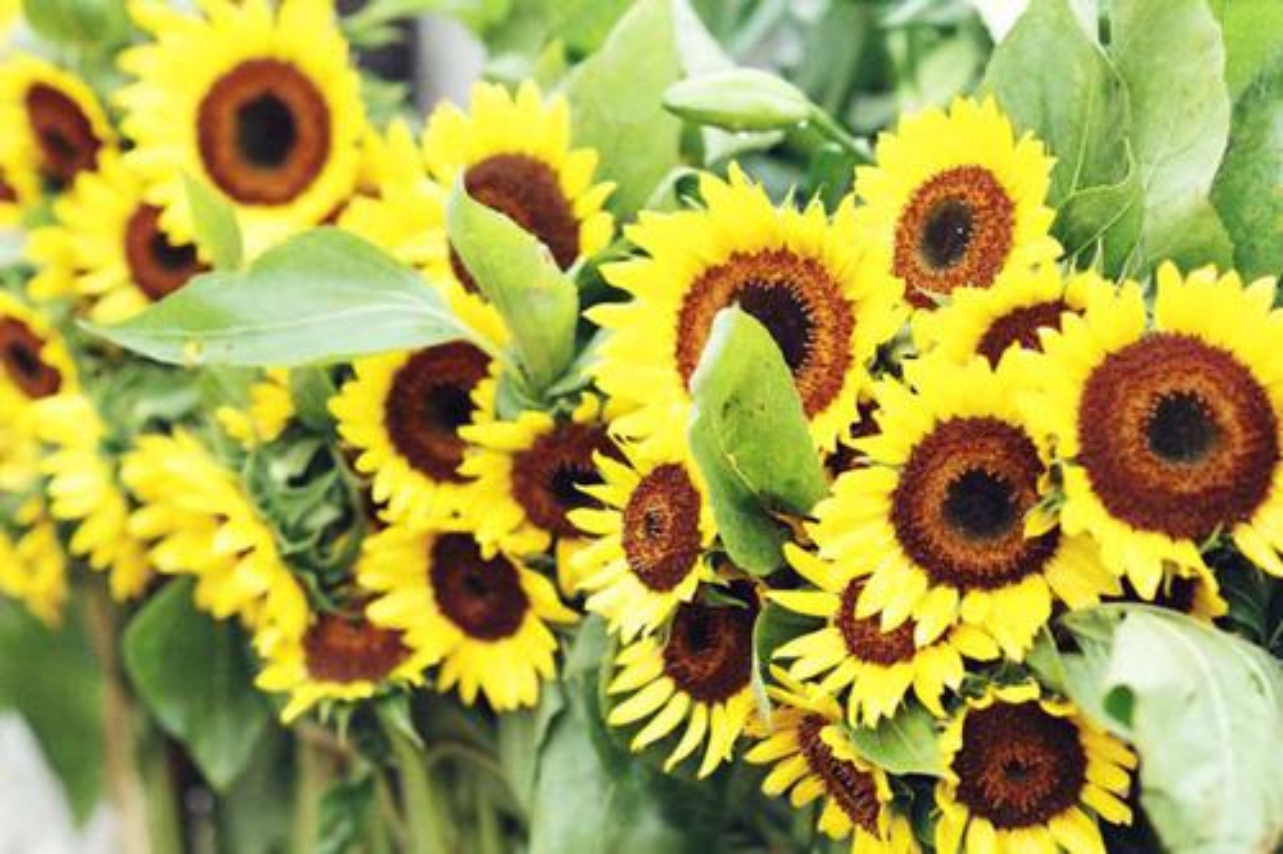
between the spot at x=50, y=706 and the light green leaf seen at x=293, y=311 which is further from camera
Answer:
spot at x=50, y=706
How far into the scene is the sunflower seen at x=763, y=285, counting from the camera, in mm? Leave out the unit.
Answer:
984
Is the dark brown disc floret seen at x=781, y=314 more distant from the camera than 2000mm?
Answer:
no
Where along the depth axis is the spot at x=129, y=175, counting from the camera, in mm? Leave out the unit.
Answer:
1241
